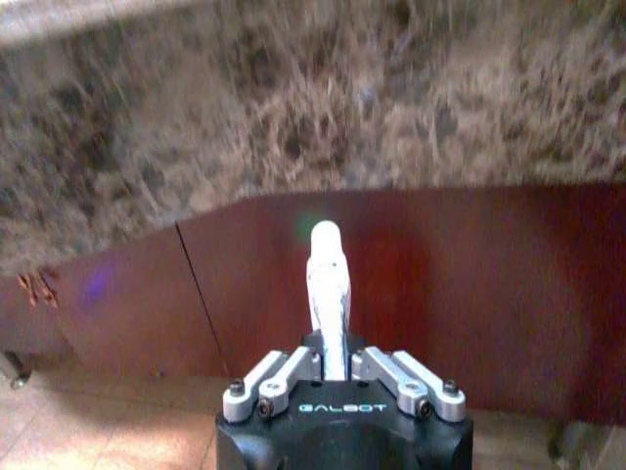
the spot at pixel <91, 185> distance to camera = 341 millimeters.
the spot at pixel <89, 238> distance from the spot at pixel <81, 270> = 286 millimeters.
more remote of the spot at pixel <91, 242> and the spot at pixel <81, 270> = The spot at pixel <81, 270>.
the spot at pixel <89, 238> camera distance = 378 millimeters.
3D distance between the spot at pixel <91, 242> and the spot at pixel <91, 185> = 67 millimeters.
